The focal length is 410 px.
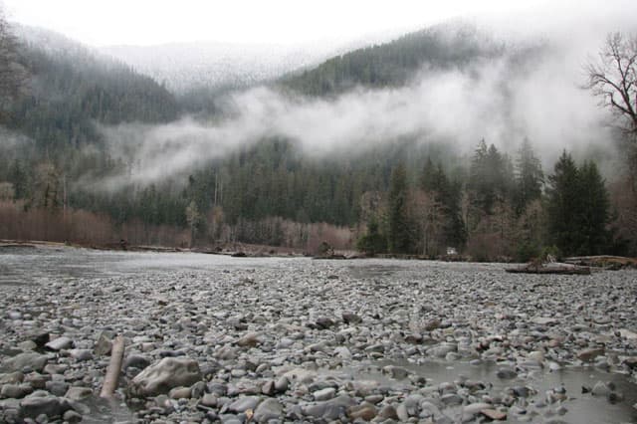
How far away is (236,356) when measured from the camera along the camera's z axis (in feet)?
15.5

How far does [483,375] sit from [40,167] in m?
69.2

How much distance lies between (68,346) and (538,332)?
625cm

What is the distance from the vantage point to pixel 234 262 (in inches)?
1307

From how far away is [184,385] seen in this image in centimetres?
366

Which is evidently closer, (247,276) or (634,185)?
(247,276)

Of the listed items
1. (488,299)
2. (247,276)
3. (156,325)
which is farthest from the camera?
(247,276)

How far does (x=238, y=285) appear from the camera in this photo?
12547 mm

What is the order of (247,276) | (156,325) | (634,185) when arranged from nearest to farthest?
1. (156,325)
2. (247,276)
3. (634,185)

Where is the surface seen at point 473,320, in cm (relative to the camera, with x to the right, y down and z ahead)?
(264, 186, 705)

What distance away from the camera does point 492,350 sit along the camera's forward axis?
5.13 meters

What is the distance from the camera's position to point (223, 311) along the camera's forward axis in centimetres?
754

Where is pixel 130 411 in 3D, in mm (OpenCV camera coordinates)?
(-1444, 1536, 3182)

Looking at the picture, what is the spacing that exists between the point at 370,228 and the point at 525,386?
51876 mm

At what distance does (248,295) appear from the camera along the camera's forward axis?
10.1 metres

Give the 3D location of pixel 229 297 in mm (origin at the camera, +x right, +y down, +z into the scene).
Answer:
(-2065, 1973, 9586)

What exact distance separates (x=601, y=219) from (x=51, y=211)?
61.7 m

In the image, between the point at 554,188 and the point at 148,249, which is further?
the point at 148,249

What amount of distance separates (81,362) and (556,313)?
7930 mm

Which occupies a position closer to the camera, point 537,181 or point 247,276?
point 247,276

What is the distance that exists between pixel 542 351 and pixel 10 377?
567 cm

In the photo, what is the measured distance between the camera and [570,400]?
3.53 meters

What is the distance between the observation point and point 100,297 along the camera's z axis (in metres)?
8.95
